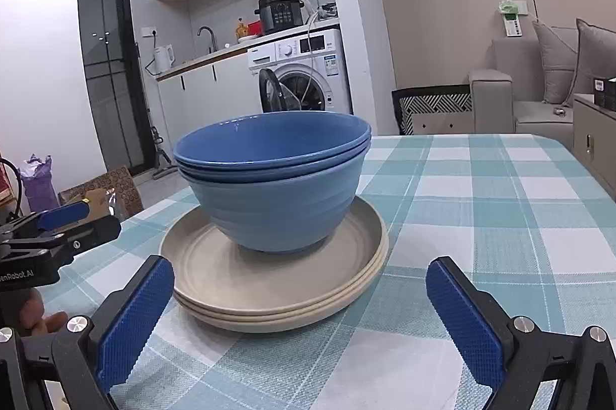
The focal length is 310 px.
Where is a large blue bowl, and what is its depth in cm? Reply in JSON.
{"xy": [289, 215], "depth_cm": 21.0}
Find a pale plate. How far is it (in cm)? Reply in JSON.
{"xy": [220, 276], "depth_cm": 24.2}
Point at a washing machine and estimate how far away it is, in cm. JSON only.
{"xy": [312, 70], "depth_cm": 162.5}
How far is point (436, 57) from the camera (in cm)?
176.6
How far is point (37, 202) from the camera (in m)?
0.995
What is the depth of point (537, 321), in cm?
14.4
